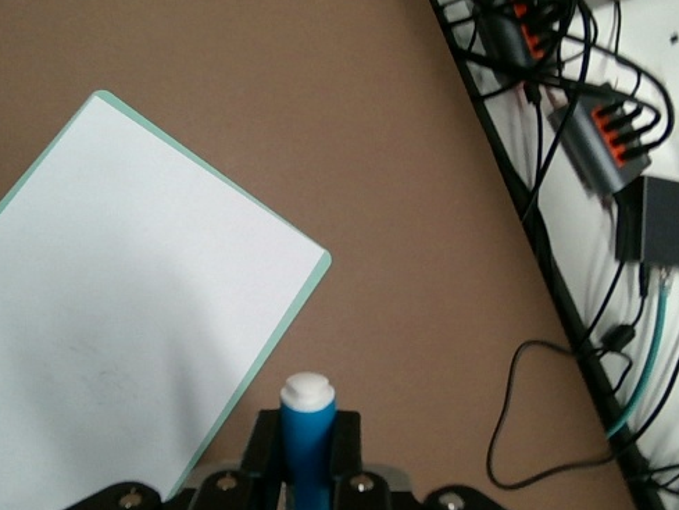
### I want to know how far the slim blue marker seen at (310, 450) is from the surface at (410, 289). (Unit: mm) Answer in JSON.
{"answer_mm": 318}

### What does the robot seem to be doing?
Holding a marker, perhaps to write

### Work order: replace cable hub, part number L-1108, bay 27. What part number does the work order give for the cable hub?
L-1108

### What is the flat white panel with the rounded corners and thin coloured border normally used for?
It looks like a whiteboard, which is used for writing or drawing that can be wiped off.

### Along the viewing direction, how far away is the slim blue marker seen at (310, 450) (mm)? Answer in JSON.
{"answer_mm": 149}

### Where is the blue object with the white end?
Between the black gripper fingers

